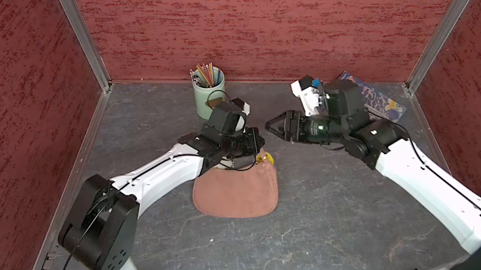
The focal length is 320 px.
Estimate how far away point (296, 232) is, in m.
0.88
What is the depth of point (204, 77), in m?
1.08
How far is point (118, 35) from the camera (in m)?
1.11
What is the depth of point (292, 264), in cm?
82.6
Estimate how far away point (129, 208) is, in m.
0.45
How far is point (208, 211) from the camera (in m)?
0.89
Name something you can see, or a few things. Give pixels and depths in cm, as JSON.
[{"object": "coloured pencils bundle", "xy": [208, 75], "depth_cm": 106.0}]
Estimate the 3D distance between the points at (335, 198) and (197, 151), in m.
0.51
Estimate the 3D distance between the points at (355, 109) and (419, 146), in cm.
61.5
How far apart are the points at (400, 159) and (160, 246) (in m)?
0.64
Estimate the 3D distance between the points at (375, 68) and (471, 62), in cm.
31.6
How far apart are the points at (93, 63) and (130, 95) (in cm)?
17.9
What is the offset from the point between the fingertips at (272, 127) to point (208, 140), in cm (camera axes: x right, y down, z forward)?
-14.2, 2.5, -8.3
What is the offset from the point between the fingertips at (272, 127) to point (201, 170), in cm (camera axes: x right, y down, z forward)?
-15.1, 8.2, -12.1
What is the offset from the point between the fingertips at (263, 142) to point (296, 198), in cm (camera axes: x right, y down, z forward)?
10.1, 17.2, 6.7
